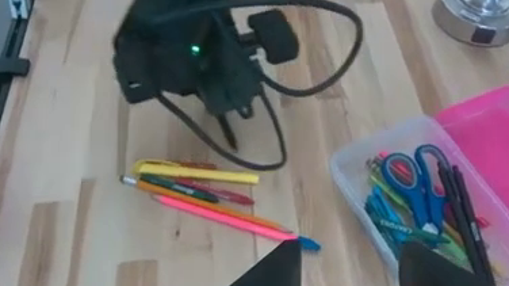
The fingertips would draw even with the orange pencil after a forward move of 34 cm.
For the fingers to line up with the orange pencil, the hand should shift 20 cm to the left.
